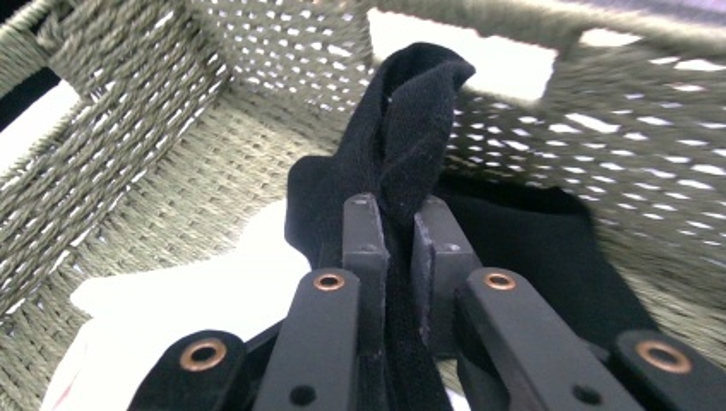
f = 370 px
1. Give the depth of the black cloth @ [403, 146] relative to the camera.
Estimated at 11.5 centimeters.
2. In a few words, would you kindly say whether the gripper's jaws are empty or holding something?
Holding black fabric.
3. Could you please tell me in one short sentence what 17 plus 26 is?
17 plus 26 is 43.
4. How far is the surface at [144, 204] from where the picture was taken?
Looks like 25.6 centimeters.
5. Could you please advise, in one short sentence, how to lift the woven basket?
Hold it by the openings in its sides and keep it level.
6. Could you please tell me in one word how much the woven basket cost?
Unknown.
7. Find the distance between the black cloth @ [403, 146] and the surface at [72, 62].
Around 20.5 centimeters.
